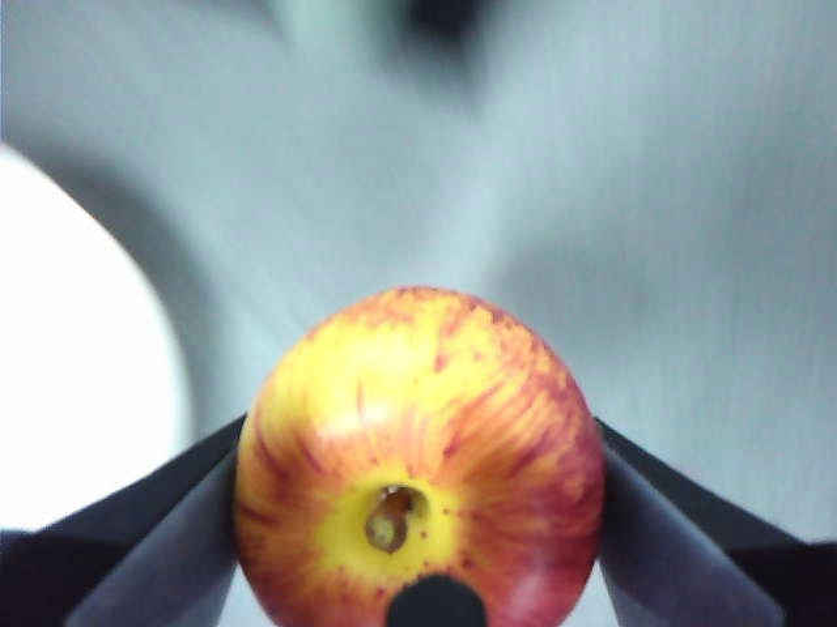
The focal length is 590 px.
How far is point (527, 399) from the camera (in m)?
0.093
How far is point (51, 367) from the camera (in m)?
0.246
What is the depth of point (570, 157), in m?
0.240
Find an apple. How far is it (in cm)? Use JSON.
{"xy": [420, 443], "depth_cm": 8.9}
